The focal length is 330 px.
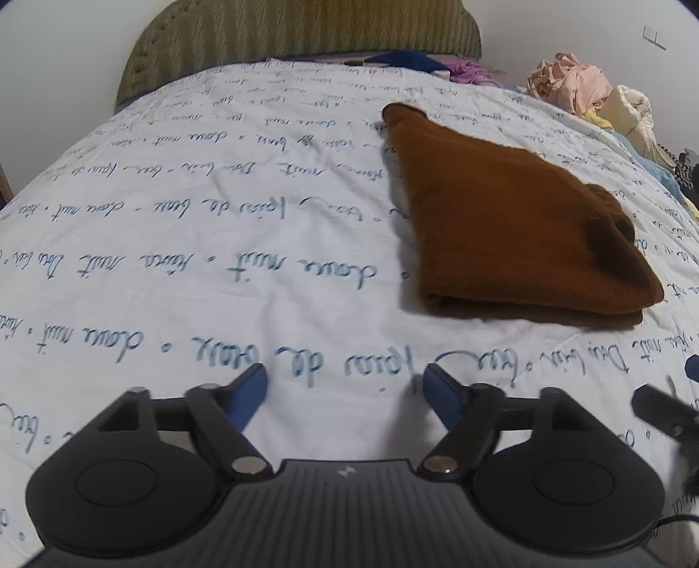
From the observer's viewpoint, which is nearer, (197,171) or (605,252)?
(605,252)

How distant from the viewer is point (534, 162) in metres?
0.273

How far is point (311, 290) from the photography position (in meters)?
0.194

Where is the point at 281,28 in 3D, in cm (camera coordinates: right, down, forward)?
(-22.6, -92.0, 86.3)

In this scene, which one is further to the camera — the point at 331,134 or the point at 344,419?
the point at 331,134

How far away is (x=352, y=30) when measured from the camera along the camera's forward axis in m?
1.045

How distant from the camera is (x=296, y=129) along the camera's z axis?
0.353 m

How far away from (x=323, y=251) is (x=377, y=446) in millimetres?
128

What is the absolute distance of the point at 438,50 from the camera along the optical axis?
4.678 ft

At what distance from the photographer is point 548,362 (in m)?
0.171

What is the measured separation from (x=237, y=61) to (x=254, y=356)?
110.0 cm

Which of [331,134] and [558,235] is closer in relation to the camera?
[558,235]

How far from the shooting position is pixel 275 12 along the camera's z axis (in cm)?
80.3

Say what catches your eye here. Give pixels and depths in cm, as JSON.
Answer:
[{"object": "padded olive headboard", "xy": [297, 39], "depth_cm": 93.5}, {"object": "bedspread", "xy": [218, 271], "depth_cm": 19.7}, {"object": "brown knit garment", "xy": [516, 227], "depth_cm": 20.5}]

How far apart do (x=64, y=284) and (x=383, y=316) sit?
0.232m

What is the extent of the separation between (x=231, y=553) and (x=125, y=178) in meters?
0.346

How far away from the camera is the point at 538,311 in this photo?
0.190 metres

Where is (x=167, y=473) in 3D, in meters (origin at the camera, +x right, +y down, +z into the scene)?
(-0.037, 0.038, 0.053)
